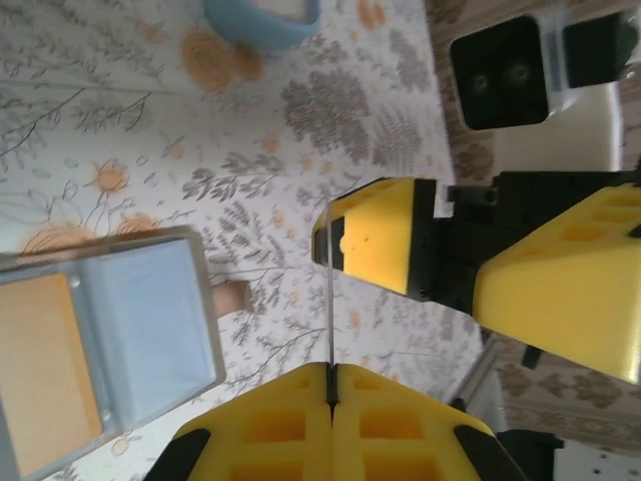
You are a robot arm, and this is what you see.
<question>Please tell me whether the surface at (484,389) or the surface at (521,98) is farther from the camera.</question>
<answer>the surface at (484,389)</answer>
<question>Calculate the distance from the surface at (241,178) to the surface at (56,255).</question>
<answer>13.9 cm</answer>
<question>Along the viewing direction, how far away is the surface at (273,406)?</question>
<answer>7.0 cm</answer>
<question>Which of these is closer to the viewer: the surface at (241,178) or the surface at (56,255)?</question>
<answer>the surface at (56,255)</answer>
<question>What's the camera's distance to the surface at (138,462)?</question>
<answer>21.9 cm</answer>
